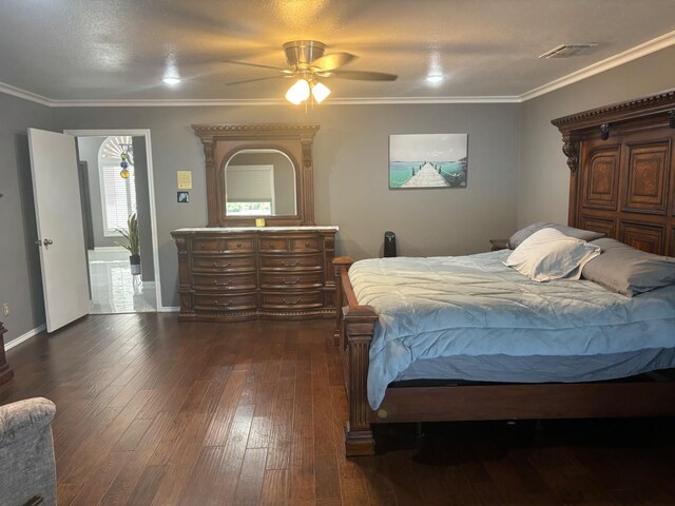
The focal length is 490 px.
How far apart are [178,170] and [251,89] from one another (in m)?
1.41

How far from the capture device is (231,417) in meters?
3.07

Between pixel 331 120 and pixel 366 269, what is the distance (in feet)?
7.89

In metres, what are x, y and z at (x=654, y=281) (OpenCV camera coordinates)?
(1.77, 0.16, 2.73)

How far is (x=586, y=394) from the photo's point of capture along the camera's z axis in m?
2.67

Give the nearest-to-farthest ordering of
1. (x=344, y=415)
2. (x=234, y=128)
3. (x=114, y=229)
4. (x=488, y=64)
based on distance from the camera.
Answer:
(x=344, y=415)
(x=488, y=64)
(x=234, y=128)
(x=114, y=229)

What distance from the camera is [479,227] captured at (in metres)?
5.80

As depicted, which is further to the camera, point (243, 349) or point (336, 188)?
point (336, 188)

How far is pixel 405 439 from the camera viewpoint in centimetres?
280

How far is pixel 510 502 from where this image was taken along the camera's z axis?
224 cm

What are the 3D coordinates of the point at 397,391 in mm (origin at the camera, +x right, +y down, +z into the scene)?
(319, 743, 2625)

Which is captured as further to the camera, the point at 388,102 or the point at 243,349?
the point at 388,102

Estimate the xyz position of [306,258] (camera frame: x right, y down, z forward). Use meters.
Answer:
(-0.33, 0.06, 5.23)

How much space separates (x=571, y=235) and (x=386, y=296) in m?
1.86

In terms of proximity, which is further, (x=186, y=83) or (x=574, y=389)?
(x=186, y=83)

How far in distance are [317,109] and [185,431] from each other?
384 centimetres

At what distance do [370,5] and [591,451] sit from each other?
2.65 metres

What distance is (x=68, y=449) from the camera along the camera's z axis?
2.73 meters

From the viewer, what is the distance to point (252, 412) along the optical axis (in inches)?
123

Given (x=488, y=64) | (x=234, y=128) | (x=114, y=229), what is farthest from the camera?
(x=114, y=229)

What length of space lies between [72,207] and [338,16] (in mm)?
3953

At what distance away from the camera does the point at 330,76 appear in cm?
346

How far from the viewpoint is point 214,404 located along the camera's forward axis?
129 inches
